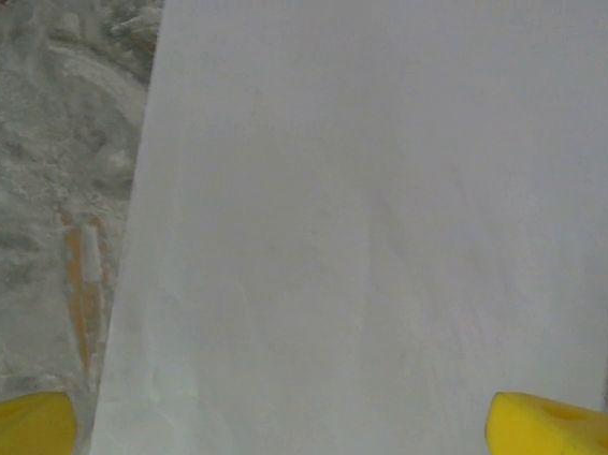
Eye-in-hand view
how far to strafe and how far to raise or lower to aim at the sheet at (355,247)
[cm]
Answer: 2.9 centimetres to the right, then 0.5 centimetres up
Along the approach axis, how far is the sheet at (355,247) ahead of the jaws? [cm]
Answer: 8.1 centimetres
